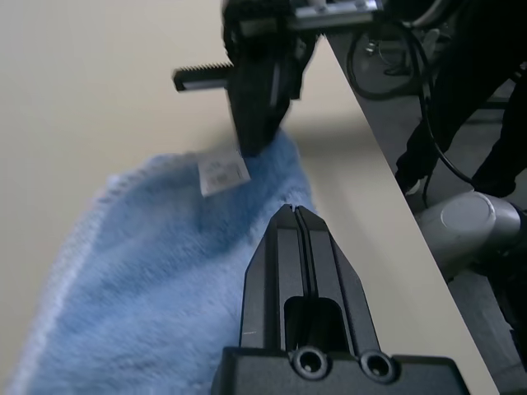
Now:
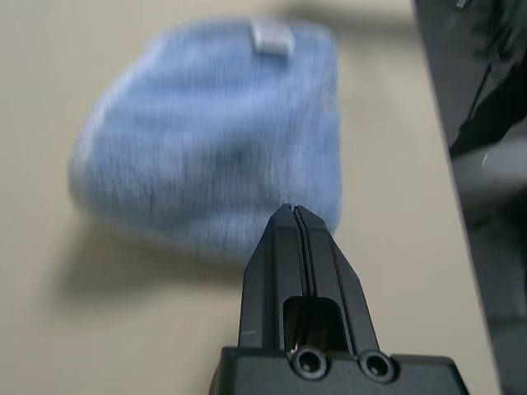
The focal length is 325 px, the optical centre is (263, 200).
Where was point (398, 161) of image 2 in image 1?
[383, 284]
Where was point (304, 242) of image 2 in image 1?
on the gripper
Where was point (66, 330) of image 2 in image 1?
out of view
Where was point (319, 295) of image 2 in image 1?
on the gripper
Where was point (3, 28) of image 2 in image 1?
out of view
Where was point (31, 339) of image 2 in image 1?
out of view
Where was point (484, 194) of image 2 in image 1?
[452, 251]
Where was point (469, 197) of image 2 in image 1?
[439, 255]
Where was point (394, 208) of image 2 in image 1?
[396, 348]
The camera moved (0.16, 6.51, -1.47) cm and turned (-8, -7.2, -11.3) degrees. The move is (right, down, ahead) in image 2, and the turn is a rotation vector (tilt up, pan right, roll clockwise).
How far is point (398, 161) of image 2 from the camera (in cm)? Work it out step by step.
Match in image 1: (383, 284)
Lens distortion: small
With the camera's turn undone = (383, 284) rotated by (8, 7.2, 11.3) degrees = (412, 266)
Shift in y = 266 - 161 = 105 px
Pixels from centre = 266 - 200 = 66 px
Depth = (focal length * move down - pixels from centre * move ahead) / shift = (325 * 6.51 - 66 * (-1.47)) / 105 = (2115.75 - (-97.02)) / 105 = 2212.77 / 105 = 21.1 cm
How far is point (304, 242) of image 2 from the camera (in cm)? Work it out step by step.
Match in image 1: it moves with the camera, so can't triangulate
Estimated depth: about 9.5 cm
